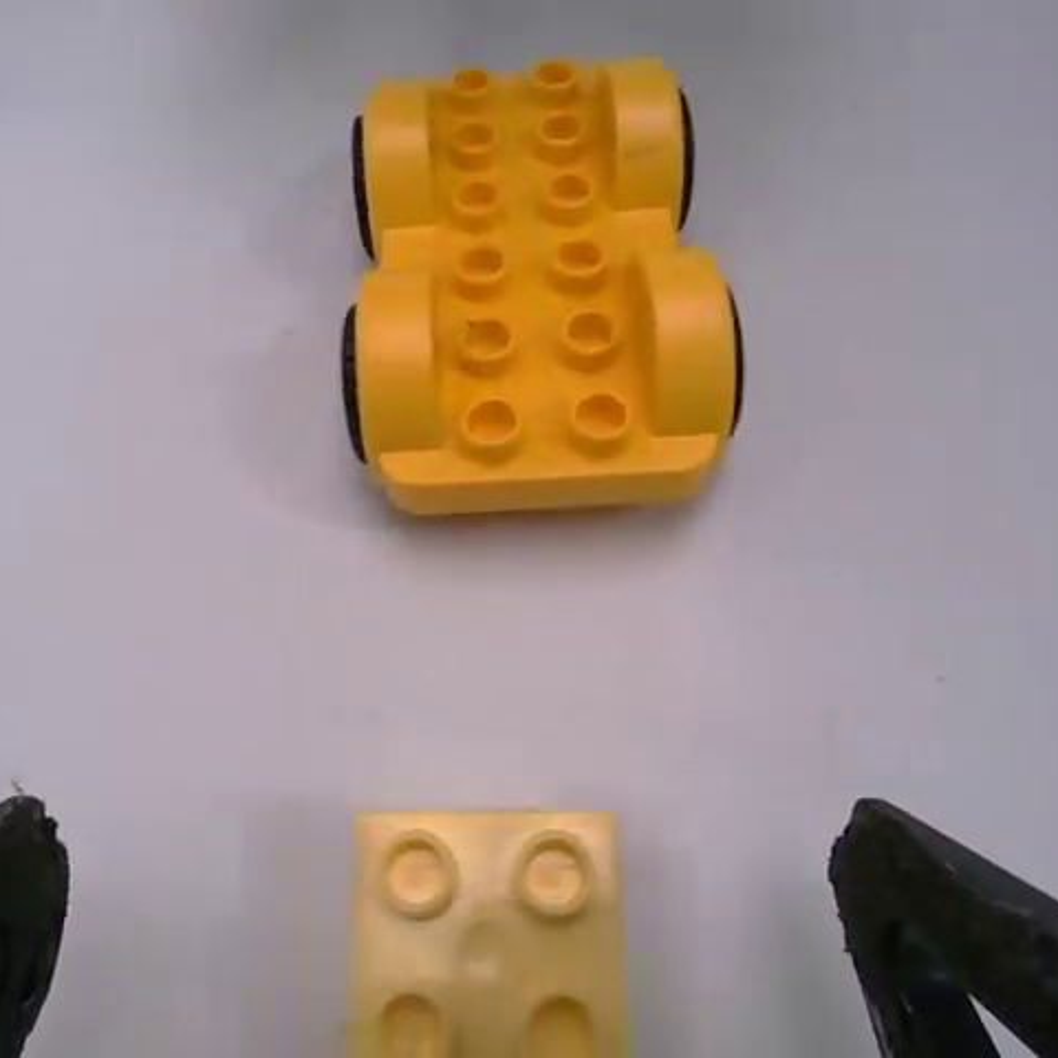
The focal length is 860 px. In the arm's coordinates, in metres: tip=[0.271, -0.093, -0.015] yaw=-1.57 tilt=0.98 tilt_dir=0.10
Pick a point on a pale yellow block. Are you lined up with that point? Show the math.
Pale yellow block: pixel (483, 937)
Where the gripper would land, going straight down: (449, 861)
Offset right in the image ≈ 0.003 m
Offset up in the image ≈ -0.009 m
Image right, in the arm's axes = (cos(yaw), sin(yaw)) = (cos(-1.57), sin(-1.57)) = (0.001, -1.000)
Image up, in the arm's axes = (-sin(yaw), cos(yaw)) = (1.000, 0.001)
Move = offset right × image right + offset up × image up = 0.003 × (0.001, -1.000) + (-0.009) × (1.000, 0.001) = (-0.009, -0.003) m
Target = tip + move = (0.271, -0.093) + (-0.009, -0.003) = (0.262, -0.096) m
Distance to move = √((-0.009)² + (-0.003)²) = 0.009 m
Lined up (within 0.02 m)? 0.009 < 0.02, so yes
